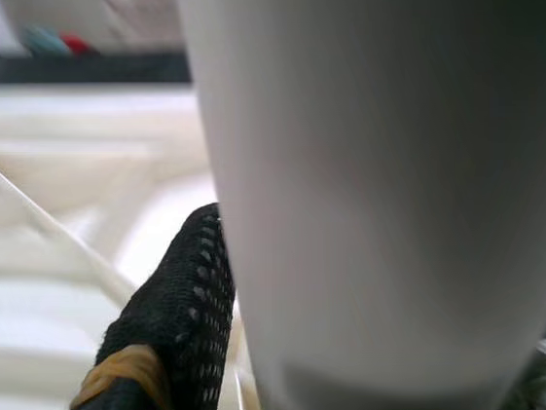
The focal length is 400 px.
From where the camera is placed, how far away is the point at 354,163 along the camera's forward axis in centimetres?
4.9

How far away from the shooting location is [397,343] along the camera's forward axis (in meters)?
0.061

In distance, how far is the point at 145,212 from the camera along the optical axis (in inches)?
11.09

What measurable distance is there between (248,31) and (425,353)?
54 mm

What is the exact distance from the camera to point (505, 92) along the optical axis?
43 millimetres

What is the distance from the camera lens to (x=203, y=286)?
6.6 cm

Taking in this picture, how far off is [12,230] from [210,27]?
0.290m

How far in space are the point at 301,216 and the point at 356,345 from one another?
2.4 cm

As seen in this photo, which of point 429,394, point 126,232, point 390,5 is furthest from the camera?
point 126,232

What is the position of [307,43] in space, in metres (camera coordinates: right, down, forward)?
(0.004, -0.019, 0.045)

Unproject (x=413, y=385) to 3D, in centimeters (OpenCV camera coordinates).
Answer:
(2.3, 3.0, 6.4)

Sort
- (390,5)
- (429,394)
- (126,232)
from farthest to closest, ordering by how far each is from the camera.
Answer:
(126,232)
(429,394)
(390,5)

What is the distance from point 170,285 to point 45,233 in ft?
0.825

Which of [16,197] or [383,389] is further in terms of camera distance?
[16,197]

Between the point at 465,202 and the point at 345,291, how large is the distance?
0.070 feet

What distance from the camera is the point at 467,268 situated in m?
0.053

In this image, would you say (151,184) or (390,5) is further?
(151,184)

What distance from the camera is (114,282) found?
0.234 m

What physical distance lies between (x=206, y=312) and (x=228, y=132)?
29 mm

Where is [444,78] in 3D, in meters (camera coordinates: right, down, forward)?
(0.019, -0.014, 0.043)

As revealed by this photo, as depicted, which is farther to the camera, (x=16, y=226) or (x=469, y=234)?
(x=16, y=226)

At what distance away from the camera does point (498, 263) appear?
5.3 centimetres

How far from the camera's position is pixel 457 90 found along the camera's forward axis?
0.043 meters
